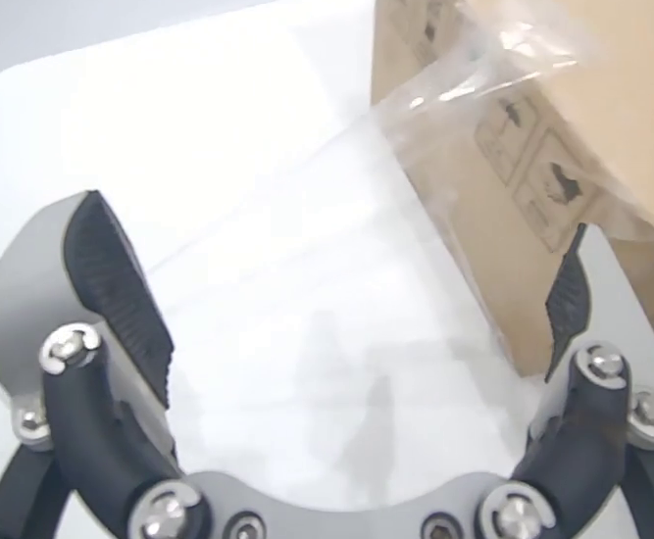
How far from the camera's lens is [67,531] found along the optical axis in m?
0.251

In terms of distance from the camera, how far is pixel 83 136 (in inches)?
14.67

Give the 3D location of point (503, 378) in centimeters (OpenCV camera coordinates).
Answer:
(10.3, 6.4, 27.9)

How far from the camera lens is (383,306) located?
0.301m

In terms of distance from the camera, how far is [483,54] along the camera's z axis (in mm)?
188

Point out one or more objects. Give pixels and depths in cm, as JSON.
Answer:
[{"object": "box", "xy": [637, 79], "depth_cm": 16.4}]

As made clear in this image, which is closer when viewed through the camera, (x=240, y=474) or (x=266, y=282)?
(x=240, y=474)

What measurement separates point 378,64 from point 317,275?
6.03 inches

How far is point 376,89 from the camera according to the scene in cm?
33.2

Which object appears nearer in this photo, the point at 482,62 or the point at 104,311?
the point at 104,311

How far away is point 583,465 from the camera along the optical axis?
0.067m

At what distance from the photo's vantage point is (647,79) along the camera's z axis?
0.163m

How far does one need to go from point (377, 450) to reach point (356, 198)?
166mm

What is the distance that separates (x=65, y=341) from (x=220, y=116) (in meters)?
0.336

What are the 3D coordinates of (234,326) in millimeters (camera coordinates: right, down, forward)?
(-56, 35, 298)

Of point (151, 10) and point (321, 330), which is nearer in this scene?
point (321, 330)

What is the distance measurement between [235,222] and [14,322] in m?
0.256

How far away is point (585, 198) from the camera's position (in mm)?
168
